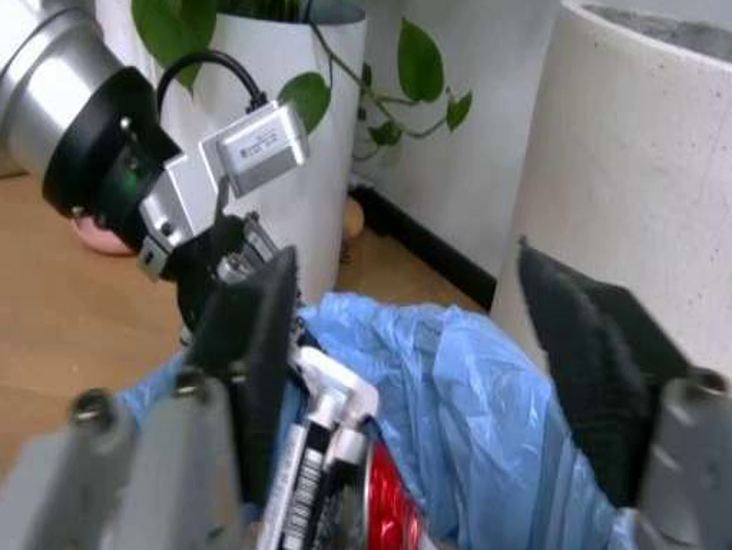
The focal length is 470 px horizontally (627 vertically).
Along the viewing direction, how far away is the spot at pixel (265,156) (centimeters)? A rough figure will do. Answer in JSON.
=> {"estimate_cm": 28}
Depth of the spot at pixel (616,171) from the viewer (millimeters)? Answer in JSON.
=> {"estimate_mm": 275}
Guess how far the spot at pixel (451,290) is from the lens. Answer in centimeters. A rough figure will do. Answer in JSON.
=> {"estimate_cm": 104}
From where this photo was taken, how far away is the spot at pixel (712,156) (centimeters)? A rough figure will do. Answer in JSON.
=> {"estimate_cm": 23}
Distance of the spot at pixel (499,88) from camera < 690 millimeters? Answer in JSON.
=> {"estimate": false}
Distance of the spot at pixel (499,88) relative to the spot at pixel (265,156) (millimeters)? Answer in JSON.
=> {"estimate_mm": 735}
